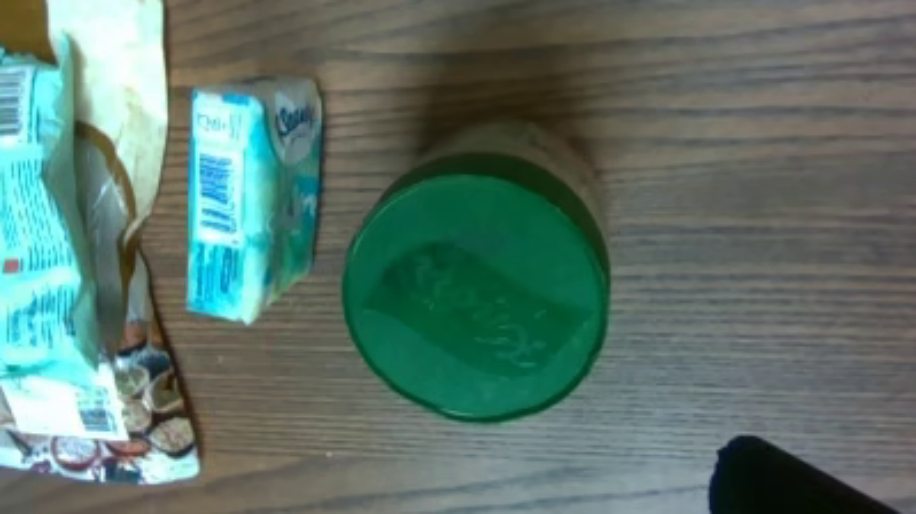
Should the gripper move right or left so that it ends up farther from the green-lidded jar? left
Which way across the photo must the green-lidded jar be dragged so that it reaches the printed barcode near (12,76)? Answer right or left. left
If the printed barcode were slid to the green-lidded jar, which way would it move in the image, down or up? down
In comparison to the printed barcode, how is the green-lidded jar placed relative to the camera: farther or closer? closer
